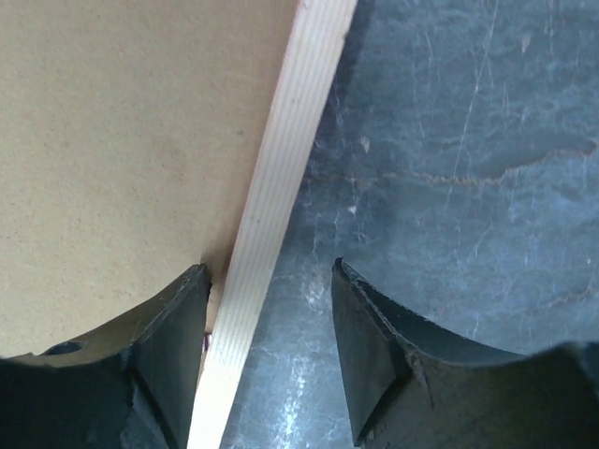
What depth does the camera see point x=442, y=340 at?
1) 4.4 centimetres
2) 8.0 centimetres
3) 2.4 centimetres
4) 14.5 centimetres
2
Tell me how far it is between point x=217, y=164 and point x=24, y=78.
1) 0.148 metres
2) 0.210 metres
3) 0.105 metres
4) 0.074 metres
4
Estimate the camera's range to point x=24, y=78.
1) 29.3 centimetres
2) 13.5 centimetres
2
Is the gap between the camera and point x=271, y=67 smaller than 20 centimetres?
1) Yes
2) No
1
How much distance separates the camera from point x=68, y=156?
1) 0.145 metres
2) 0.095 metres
1
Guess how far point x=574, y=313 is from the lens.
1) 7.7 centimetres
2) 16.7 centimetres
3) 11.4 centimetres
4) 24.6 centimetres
2
